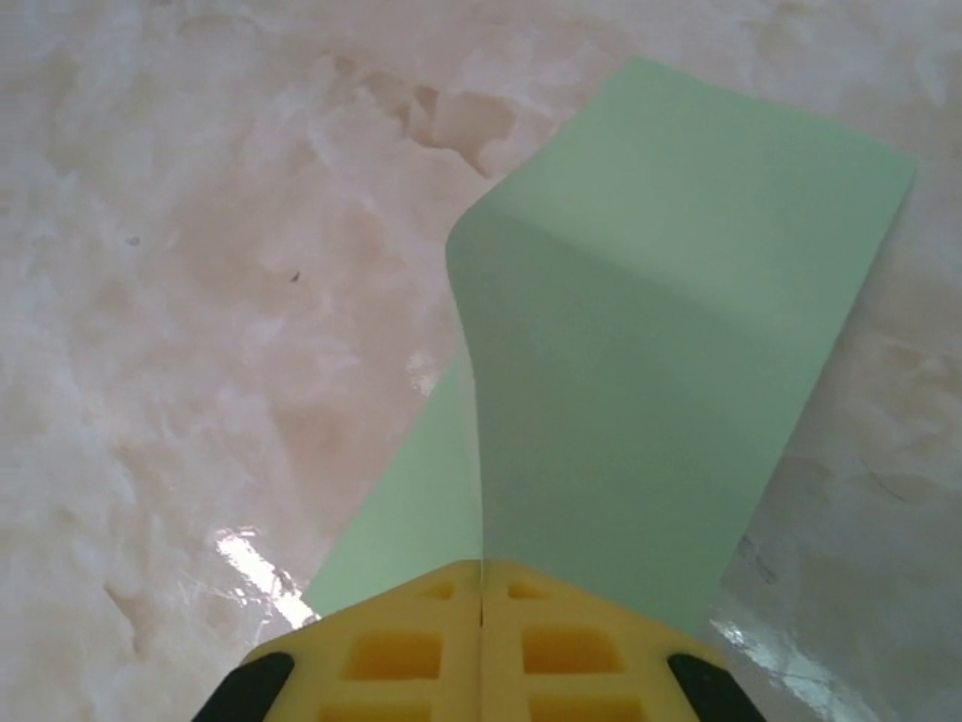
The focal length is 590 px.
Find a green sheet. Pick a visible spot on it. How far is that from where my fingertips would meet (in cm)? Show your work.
Where the fingertips would meet: at (485, 590), depth: about 9.3 cm
Green sheet: at (656, 282), depth: about 17.3 cm
Forward = object depth - fingertip depth = 17.3 - 9.3 = 8.0 cm
Right of the fingertips: about 5.0 cm
Down from the fingertips: about -6.0 cm
Total distance = sqrt(forward^2 + right^2 + down^2) = sqrt(8.0^2 + 5.0^2 + (-6.0)^2) = 11.2 cm
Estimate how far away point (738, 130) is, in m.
0.181
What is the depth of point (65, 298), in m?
0.216
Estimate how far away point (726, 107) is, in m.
0.185
